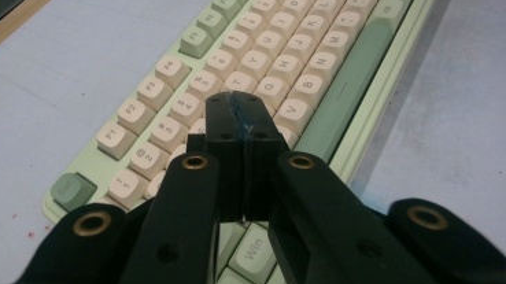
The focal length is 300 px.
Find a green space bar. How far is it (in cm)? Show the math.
Position in the image: (327, 126)
Endpoints: (333, 82), (363, 97)
Size in pixels = √((363 - 333)² + (97 - 82)²) = 34 px
Actual size ≈ 1.7 cm
Depth = focal length × actual size / size in pixels = 300 × 1.7 / 34 = 15.0 cm
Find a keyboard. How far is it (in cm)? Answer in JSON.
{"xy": [300, 37], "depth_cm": 18.5}
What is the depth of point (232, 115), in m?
0.09
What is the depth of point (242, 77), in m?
0.18
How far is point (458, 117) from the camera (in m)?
0.17
